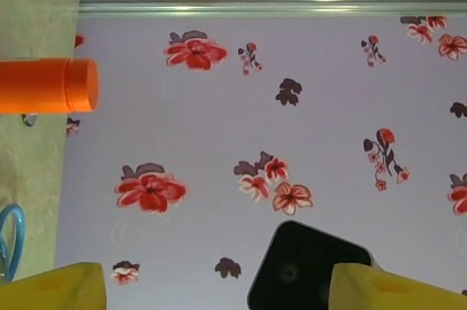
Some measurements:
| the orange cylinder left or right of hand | left |
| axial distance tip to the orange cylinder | 0.30 metres |
